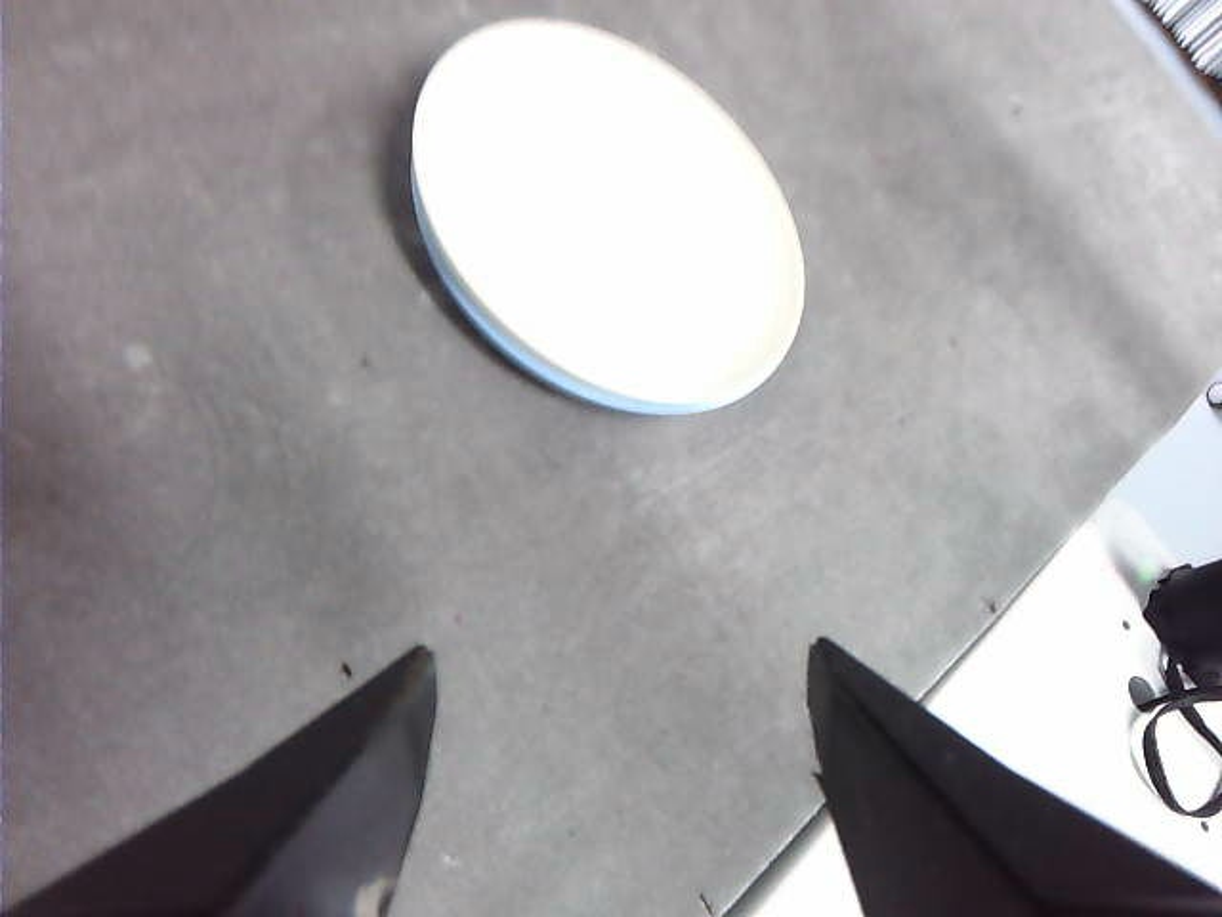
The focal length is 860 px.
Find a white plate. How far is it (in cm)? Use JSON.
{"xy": [608, 213], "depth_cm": 44.8}
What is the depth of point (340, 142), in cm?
39.1
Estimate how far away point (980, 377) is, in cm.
52.9
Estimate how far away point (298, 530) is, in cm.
31.6
